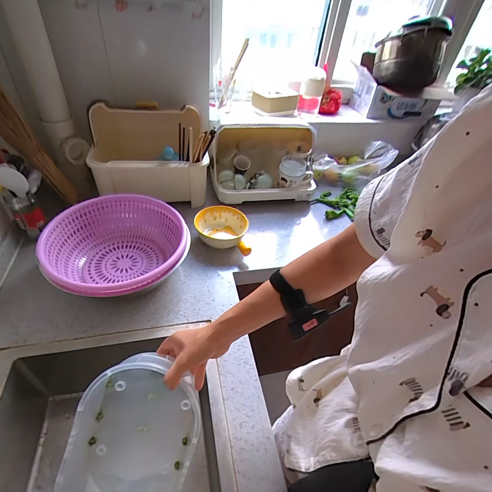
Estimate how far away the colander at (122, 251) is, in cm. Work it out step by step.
Opposite edges: (38, 265), (188, 227)
True size ≈ 37.3 cm
Size in pixels = √((188 − 38)² + (265 − 227)²) = 155 px
Focal length ≈ 300 px
Distance from the camera = focal length × true size / size in pixels = 300 × 37.3 / 155 = 72.2 cm
